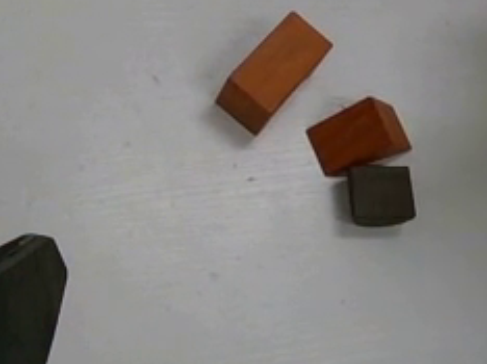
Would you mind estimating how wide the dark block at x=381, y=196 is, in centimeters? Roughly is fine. 4 cm
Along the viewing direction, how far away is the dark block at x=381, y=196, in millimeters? 434 mm
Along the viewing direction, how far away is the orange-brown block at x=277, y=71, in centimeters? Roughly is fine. 42 cm
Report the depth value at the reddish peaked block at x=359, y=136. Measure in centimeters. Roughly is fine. 44 cm
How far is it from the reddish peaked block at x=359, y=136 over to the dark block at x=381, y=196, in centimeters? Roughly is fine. 3 cm
